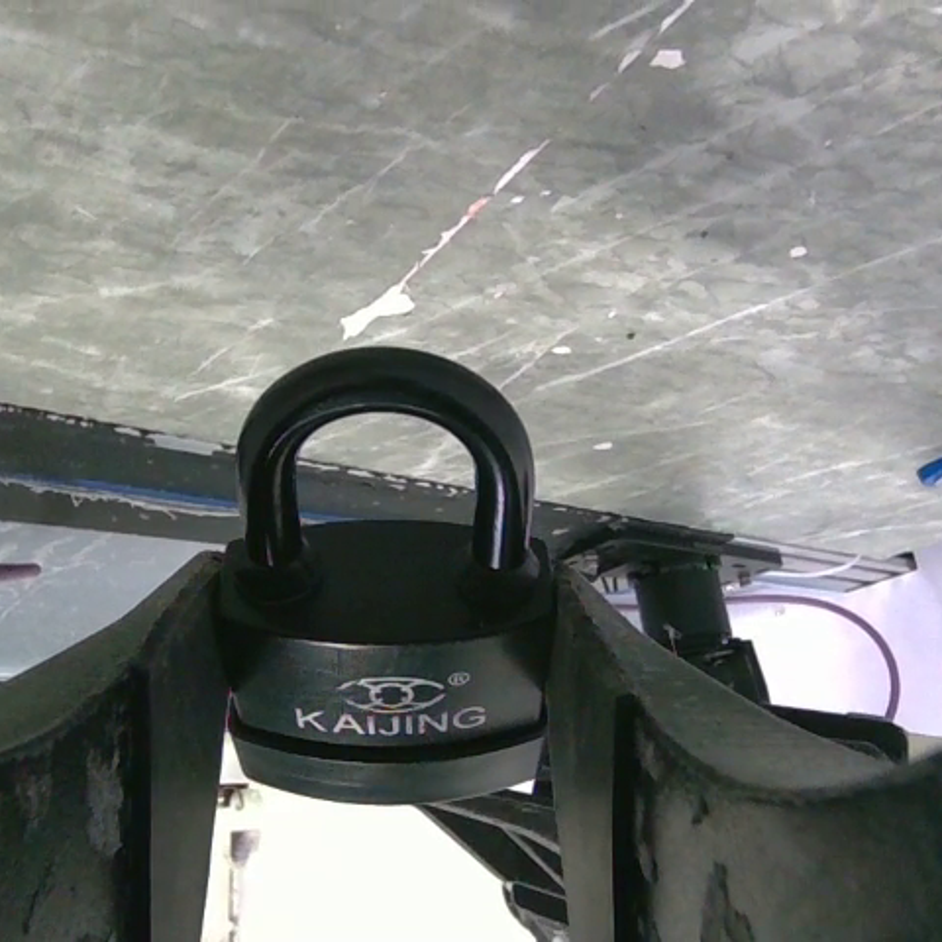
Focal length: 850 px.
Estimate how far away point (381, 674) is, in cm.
12.4
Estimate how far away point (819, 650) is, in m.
0.84
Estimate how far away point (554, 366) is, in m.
0.36
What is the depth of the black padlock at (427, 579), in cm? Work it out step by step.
Actual size ~ 5.2 cm
Endpoints: (224, 564), (552, 589)
Apparent size = sqrt((552 - 224)**2 + (589 - 564)**2) = 329 px
Distance = focal length * actual size / apparent size = 850 * 5.2 / 329 = 13.4 cm
